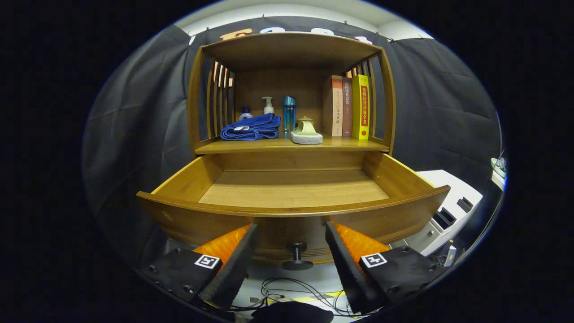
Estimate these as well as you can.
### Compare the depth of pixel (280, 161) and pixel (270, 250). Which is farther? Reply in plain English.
Seen from the camera, of pixel (280, 161) and pixel (270, 250) the further one is pixel (280, 161).

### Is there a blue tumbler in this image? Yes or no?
yes

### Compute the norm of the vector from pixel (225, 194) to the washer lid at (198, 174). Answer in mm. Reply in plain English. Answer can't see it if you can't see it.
can't see it

